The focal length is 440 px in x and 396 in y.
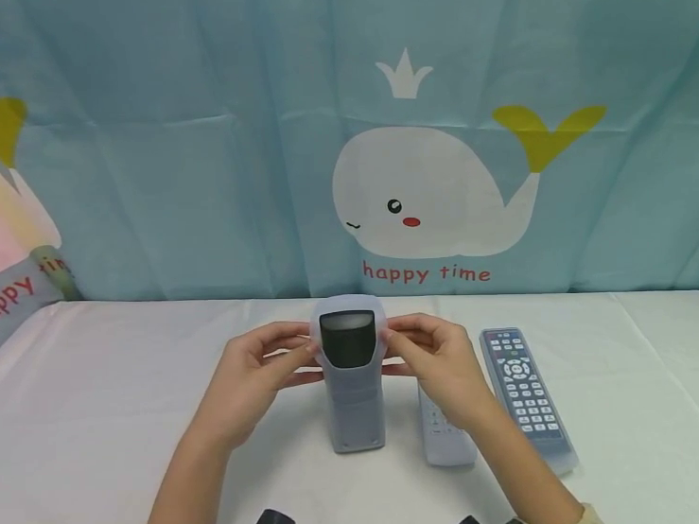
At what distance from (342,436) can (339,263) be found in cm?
26.5

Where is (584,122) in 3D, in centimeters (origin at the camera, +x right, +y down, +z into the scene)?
(24.9, -16.6, 44.0)

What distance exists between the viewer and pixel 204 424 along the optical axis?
13.50 inches

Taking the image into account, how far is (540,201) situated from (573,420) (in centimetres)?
28.6

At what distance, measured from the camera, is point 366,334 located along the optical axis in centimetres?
39.8

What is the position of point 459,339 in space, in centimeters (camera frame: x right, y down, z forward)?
(9.6, 7.6, 38.0)

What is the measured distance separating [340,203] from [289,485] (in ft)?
1.148

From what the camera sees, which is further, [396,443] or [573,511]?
[396,443]

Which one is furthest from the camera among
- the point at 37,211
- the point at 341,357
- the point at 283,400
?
the point at 37,211

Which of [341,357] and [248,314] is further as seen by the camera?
[248,314]

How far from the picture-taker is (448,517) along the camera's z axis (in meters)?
0.410

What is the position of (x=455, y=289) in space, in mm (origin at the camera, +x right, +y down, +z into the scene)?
(158, 46, 646)

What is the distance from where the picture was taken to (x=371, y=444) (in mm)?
459

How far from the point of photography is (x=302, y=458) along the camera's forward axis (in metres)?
0.472

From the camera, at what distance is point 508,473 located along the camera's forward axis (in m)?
0.327

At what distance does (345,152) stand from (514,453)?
0.378 metres

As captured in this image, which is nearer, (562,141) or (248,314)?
(562,141)

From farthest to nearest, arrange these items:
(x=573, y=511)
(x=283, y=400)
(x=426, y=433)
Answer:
(x=283, y=400), (x=426, y=433), (x=573, y=511)

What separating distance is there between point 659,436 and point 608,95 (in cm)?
40.7

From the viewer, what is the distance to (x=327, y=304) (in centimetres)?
41.1

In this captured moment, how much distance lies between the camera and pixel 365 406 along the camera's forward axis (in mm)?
434

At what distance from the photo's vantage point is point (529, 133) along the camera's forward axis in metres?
0.452

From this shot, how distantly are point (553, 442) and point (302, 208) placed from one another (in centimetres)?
40.9
